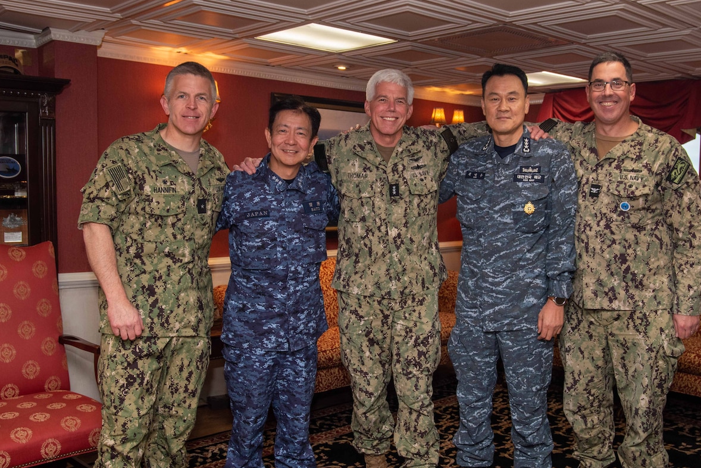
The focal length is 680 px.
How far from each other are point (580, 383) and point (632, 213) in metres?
0.76

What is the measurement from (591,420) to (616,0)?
205cm

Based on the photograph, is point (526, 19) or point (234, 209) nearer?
point (234, 209)

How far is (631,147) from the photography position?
2.75m

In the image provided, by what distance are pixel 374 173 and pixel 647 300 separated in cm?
124

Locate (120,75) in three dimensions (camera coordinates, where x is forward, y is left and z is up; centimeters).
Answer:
(488, 158, 109)

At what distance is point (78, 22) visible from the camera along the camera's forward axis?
4.13 metres

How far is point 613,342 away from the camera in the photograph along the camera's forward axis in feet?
9.11

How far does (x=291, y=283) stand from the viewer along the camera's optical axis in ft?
9.45

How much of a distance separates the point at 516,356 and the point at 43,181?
3.03 meters

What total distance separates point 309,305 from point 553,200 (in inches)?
43.9

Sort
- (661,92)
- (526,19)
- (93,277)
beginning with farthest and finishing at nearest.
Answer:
(661,92) → (93,277) → (526,19)

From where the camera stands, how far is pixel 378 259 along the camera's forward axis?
9.43 feet

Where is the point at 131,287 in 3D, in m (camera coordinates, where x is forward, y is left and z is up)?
(2.64, 0.83, -0.21)

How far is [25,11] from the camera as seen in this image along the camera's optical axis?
390 centimetres

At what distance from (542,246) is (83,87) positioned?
314 centimetres

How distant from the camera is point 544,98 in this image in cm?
685

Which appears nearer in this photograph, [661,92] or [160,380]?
[160,380]

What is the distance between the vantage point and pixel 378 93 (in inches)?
112

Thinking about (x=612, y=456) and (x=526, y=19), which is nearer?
(x=612, y=456)

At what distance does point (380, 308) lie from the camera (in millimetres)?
2871

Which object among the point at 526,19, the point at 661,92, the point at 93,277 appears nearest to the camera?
the point at 526,19

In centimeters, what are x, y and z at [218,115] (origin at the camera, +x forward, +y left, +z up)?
(540, 101, 91)
